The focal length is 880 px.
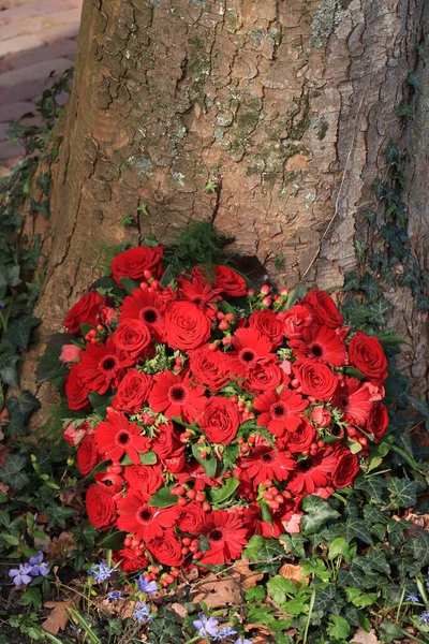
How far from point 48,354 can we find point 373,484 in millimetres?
1177

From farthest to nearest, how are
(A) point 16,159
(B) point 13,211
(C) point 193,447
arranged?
(A) point 16,159
(B) point 13,211
(C) point 193,447

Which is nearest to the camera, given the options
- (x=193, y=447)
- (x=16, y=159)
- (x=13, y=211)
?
(x=193, y=447)

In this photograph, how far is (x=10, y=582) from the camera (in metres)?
2.83

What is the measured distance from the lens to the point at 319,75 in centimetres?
274

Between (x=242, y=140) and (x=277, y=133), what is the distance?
111 mm

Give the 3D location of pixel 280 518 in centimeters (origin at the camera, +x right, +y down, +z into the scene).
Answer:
(21, 62, 277)

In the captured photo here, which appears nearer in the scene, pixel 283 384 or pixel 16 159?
pixel 283 384

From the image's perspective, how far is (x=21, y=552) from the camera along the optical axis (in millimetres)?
2857

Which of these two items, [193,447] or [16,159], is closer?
[193,447]

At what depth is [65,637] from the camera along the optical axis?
2633 mm

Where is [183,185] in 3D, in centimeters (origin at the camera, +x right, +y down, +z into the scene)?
(-10, -45, 294)

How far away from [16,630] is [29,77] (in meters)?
3.81

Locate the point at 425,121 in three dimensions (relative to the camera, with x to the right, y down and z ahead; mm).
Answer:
(744, -706, 3117)

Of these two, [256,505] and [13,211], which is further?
[13,211]

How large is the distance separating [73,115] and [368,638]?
2120mm

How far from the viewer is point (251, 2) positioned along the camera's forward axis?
2648 millimetres

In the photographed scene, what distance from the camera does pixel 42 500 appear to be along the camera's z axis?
9.89 ft

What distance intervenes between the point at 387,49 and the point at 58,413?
161 cm

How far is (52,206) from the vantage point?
11.6ft

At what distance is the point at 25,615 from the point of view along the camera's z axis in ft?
8.89

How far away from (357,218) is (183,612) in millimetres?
1395

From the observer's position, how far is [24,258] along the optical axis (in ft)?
11.8
